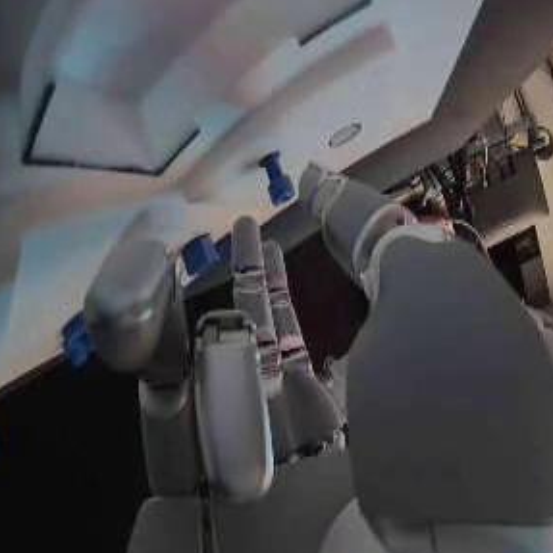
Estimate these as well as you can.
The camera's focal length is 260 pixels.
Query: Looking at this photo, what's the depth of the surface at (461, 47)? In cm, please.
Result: Somewhere near 10.3 cm.
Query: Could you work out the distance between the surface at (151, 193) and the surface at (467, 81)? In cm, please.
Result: It's about 23.7 cm.
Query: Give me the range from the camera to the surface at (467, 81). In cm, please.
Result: Roughly 15.6 cm.
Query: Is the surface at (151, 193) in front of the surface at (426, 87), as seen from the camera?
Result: yes
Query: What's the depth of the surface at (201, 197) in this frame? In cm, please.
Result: It's roughly 14.1 cm from the lens.
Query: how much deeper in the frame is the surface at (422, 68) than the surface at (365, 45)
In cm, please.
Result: 3.2 cm, approximately.
